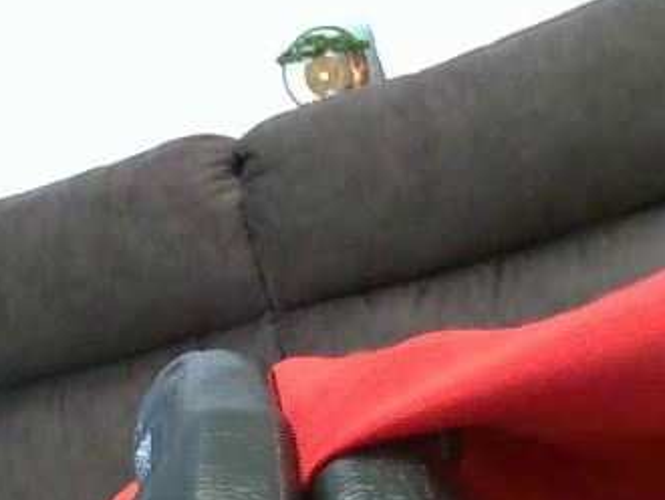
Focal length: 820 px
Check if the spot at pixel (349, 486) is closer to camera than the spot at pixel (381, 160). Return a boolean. true
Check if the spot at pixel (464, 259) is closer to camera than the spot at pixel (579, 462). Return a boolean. false
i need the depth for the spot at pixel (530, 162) 85.5 centimeters
